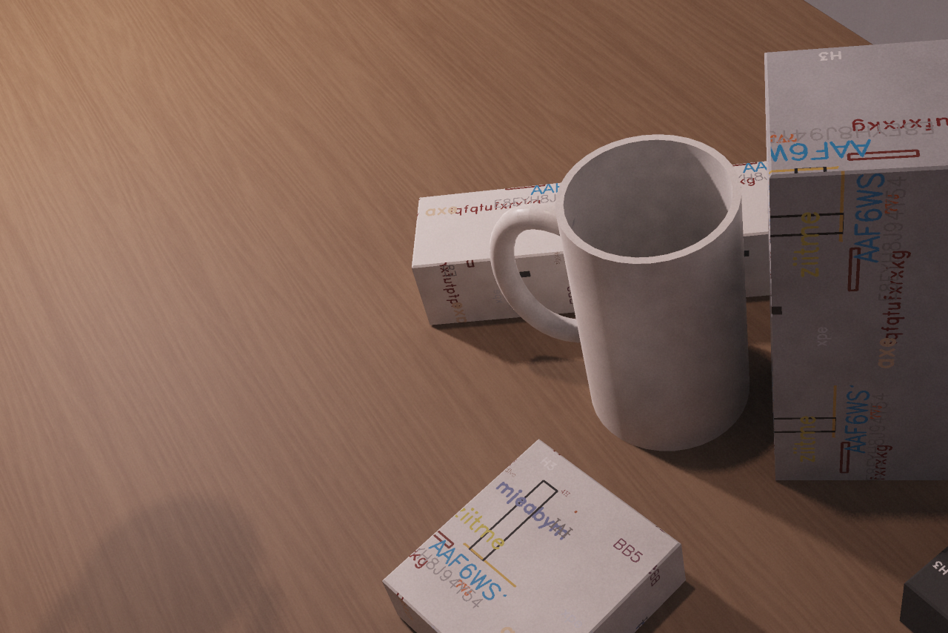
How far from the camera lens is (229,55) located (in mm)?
758

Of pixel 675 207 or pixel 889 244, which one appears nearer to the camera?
pixel 889 244

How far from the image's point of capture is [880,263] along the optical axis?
0.401 metres

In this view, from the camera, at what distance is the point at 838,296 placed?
1.359 feet

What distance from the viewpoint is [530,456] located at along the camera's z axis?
0.493 meters

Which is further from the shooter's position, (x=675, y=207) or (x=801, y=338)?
(x=675, y=207)

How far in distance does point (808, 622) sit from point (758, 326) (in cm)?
14.0

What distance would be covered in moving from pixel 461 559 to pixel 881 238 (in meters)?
0.188

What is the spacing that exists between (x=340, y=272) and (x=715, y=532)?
0.752 feet

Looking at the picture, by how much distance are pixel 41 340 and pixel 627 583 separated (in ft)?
1.081

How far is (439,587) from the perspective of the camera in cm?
46.2

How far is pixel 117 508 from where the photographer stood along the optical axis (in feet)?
1.800

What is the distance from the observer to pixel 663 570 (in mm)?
457

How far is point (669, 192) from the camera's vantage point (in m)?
0.493

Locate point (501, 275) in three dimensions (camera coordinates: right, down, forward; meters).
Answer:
(0.011, -0.017, 0.515)

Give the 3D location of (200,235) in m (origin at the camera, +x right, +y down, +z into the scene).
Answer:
(-0.140, -0.042, 0.656)
